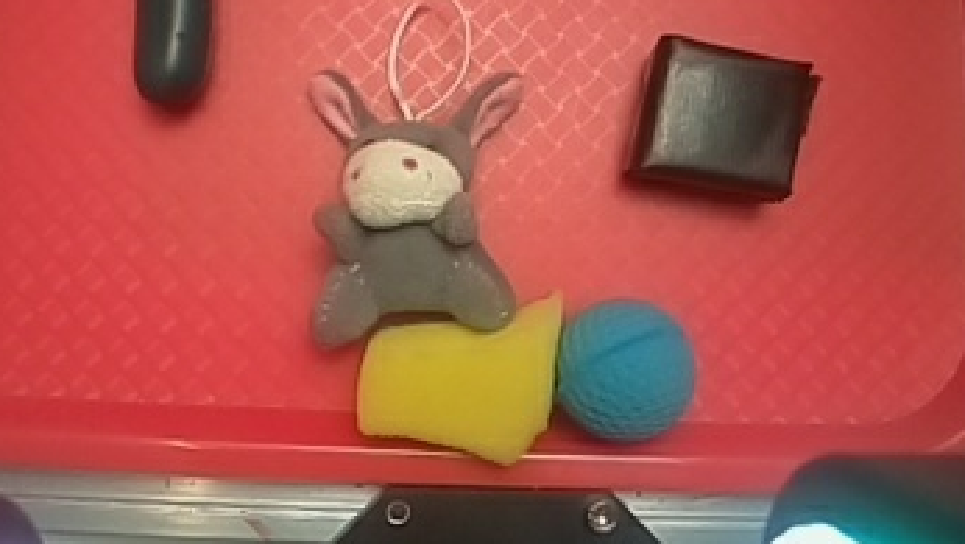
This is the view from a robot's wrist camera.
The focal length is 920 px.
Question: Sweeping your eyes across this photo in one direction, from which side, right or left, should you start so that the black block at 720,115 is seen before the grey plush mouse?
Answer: right

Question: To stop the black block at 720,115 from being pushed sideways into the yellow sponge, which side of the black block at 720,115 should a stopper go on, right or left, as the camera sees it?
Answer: left

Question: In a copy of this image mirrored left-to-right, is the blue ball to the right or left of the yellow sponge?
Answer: left

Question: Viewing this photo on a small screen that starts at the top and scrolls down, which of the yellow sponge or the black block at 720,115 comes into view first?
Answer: the black block

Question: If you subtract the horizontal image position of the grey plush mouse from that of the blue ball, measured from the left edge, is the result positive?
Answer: yes

